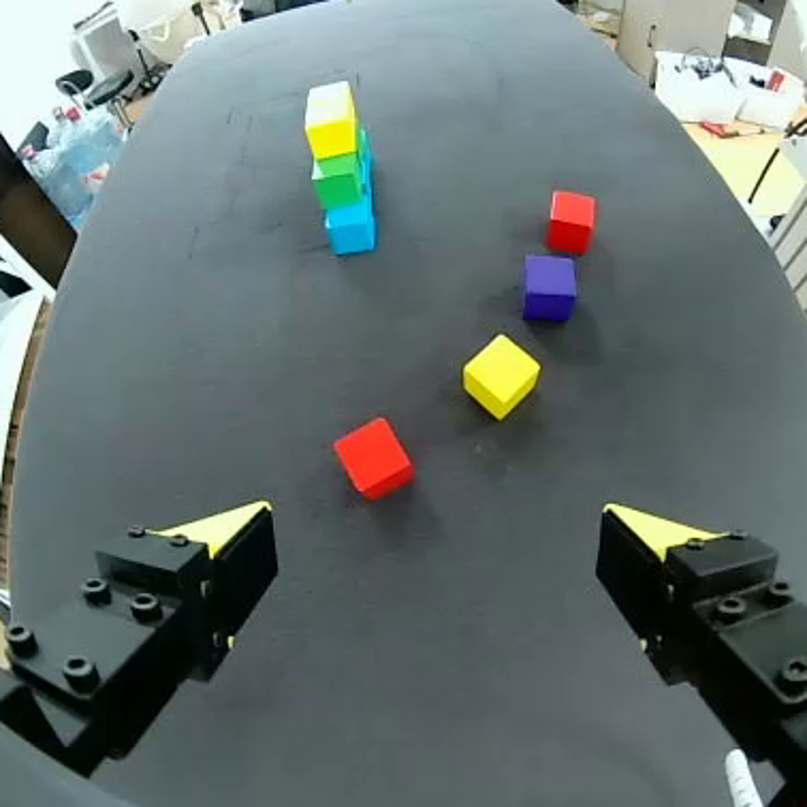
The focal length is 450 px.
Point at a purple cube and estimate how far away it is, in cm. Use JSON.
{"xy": [549, 274], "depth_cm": 26.9}
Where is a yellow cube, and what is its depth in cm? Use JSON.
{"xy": [496, 378], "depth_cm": 23.9}
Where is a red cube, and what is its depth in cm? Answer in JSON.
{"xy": [378, 466], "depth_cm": 22.0}
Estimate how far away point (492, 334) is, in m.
0.286
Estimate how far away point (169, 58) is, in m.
1.531
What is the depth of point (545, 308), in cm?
27.5
